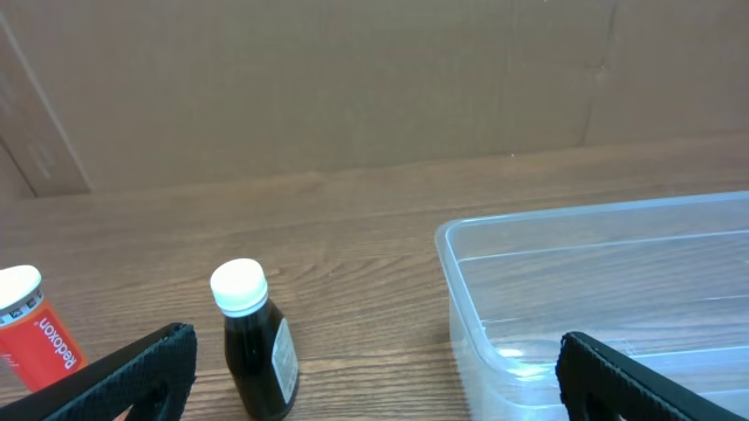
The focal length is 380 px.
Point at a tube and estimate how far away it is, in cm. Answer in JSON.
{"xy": [34, 333], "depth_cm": 19.0}
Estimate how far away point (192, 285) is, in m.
0.388
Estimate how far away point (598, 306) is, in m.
0.321
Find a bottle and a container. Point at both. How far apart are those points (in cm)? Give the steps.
Bottle: at (255, 352), depth ≈ 22.4 cm
Container: at (468, 316), depth ≈ 19.6 cm
Offset across the image ≈ 12.3 cm
Depth offset = 22.4 - 19.6 = 2.8 cm
Distance = sqrt(offset across the image^2 + depth offset^2) = sqrt(12.3^2 + 2.8^2) = 12.6 cm
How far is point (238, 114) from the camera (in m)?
0.556
